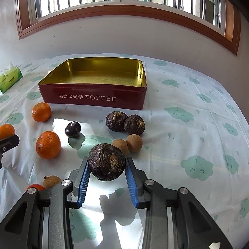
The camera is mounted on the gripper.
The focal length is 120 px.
In this photo, of the open red toffee tin at [92, 95] and the dark cherry at [72, 129], the more distant one is the open red toffee tin.
The dark cherry at [72, 129] is approximately 1 inch in width.
